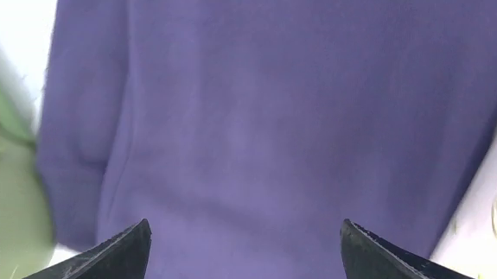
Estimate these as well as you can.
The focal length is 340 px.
1. Should the TCP slide left or right to align with the cream printed cloth @ (483, 243)?
My answer: right.
2. How far is the purple cloth @ (246, 113) from where the picture was taken?
Roughly 8.4 inches.
3. Camera-to-cream printed cloth @ (483, 243) range?
Roughly 6.2 inches.
